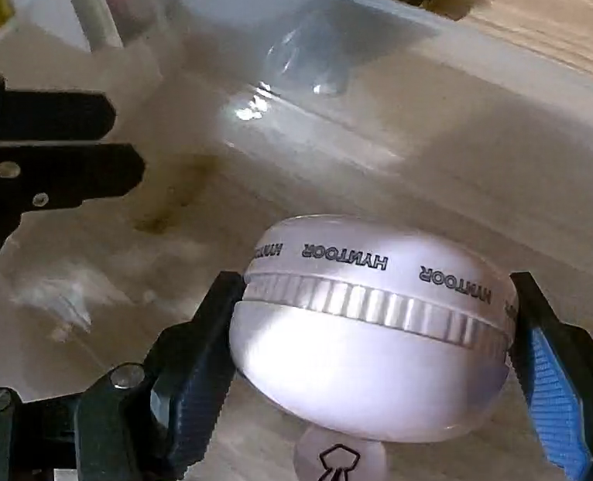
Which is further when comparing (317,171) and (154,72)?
(154,72)

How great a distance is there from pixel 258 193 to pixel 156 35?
10.8cm

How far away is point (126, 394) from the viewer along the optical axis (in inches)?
3.06

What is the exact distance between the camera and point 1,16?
0.296 m

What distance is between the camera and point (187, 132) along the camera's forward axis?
21.7 centimetres

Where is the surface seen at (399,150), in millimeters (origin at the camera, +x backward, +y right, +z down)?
(-190, 42, -37)

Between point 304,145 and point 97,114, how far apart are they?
89 millimetres

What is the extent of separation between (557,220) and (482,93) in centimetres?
6.3

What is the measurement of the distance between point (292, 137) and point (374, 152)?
0.037 m

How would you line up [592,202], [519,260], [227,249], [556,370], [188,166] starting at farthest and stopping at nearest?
[188,166] > [227,249] > [519,260] > [592,202] > [556,370]

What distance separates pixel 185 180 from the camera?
0.677 feet

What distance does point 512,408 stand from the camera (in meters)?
0.144

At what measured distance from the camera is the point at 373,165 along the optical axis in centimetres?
19.4

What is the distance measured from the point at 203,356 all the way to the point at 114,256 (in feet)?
0.400

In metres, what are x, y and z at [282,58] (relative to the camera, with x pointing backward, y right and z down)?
(-0.191, -0.007, -0.076)

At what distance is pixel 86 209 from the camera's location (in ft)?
0.685

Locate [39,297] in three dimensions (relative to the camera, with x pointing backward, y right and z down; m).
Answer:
(-0.193, -0.116, 0.029)

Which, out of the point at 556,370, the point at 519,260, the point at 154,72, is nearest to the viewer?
the point at 556,370

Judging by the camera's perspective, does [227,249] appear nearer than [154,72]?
Yes

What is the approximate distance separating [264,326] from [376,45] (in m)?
0.104

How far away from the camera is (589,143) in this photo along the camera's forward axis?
0.121m

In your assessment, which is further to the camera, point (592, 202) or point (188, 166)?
point (188, 166)

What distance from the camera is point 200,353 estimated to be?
90 millimetres
